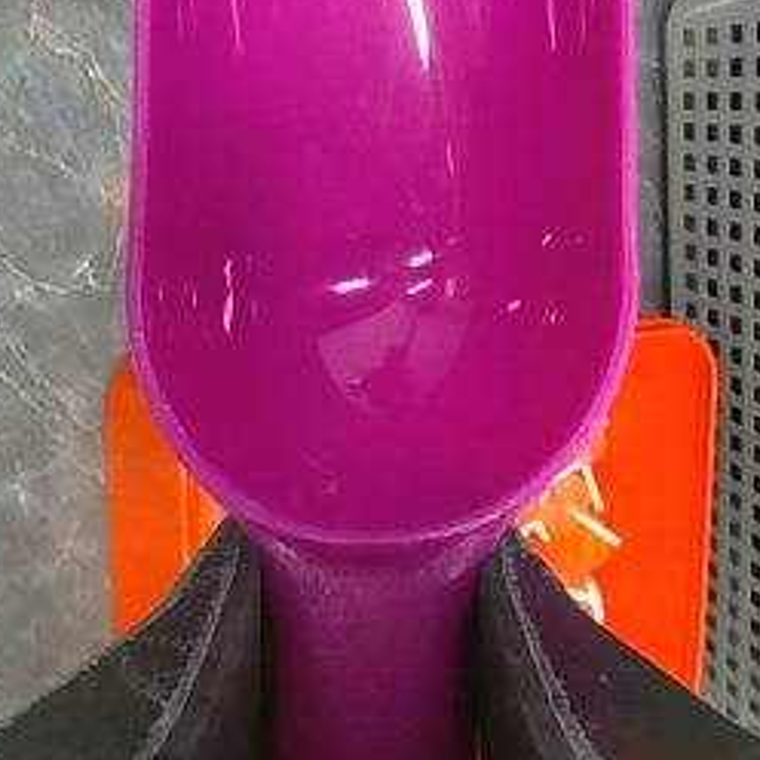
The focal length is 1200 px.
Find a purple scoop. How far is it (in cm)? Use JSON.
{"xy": [384, 151], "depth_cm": 13.3}
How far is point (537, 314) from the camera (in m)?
0.132
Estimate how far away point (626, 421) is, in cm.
42.1
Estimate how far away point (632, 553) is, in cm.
42.2
